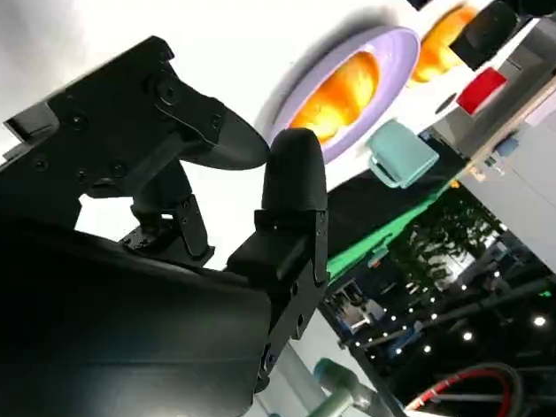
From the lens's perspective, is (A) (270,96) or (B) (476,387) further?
(B) (476,387)

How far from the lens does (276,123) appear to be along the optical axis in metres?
0.314

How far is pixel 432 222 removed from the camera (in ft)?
12.868

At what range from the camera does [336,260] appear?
0.986m

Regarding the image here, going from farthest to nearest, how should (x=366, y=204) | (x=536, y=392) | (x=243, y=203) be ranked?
(x=536, y=392) → (x=366, y=204) → (x=243, y=203)

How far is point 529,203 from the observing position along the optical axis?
86.42 inches

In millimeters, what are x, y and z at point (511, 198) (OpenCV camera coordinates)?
(1540, -64, 2271)

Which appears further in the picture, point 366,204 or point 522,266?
point 522,266

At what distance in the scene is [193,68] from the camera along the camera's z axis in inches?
8.64

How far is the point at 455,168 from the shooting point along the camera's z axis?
116.0 cm

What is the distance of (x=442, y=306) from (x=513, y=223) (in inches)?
87.31

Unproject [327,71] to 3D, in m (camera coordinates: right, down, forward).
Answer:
(0.039, -0.108, 0.274)

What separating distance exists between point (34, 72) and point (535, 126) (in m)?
2.364

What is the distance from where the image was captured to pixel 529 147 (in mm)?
2004

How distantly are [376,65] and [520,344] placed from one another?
4.757 metres

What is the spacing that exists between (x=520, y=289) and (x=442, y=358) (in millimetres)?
1263

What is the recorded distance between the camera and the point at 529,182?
211.9 centimetres

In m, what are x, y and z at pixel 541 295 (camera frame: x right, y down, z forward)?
(2.937, 0.971, 3.819)

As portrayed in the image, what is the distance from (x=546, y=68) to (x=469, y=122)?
431 millimetres

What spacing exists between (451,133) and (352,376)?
62.61 inches

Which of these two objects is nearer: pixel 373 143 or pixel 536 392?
pixel 373 143

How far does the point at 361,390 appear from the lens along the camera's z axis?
148.7cm

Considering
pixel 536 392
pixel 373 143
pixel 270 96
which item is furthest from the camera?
pixel 536 392
